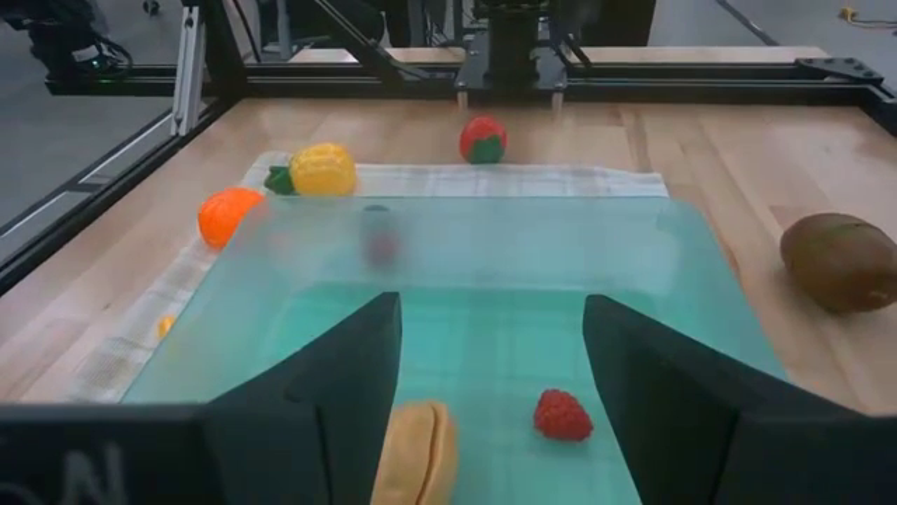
[request] What is the two-direction offset between the gripper axis and the small red strawberry @ (562,421)?
(A) 44 millimetres right / 92 millimetres up (B) 44 millimetres left / 92 millimetres down (C) 44 millimetres left / 92 millimetres up (D) 44 millimetres right / 92 millimetres down
[reply] (D)
[request] How far apart sideways are the gripper tips and the brown kiwi @ (838,253), and in what direction?
(A) 216 millimetres right (B) 216 millimetres left
[reply] (A)
[request] What's the remaining forward stroke to the brown kiwi @ (838,253)?
(A) 93 millimetres (B) 147 millimetres
[reply] (B)
[request] distance from camera to the small red strawberry @ (562,421)?
(A) 211 millimetres (B) 53 millimetres (C) 105 millimetres
[reply] (A)
